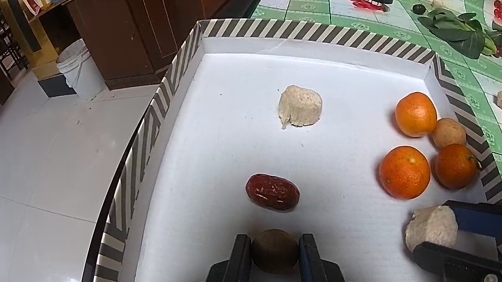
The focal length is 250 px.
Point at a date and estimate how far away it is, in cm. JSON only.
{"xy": [272, 192], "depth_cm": 12.9}
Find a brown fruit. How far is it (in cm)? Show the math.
Pixel: (275, 251)
Edges: (275, 228), (275, 274)
Apparent size = 274 − 228 = 46 px
Actual size ≈ 2.2 cm
Depth = focal length × actual size ÷ apparent size = 250 × 2.2 ÷ 46 = 12.0 cm
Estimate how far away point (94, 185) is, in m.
1.013
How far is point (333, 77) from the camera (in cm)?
19.9
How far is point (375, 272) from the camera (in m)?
0.124
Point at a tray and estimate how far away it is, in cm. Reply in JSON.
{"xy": [315, 32], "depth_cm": 18.8}
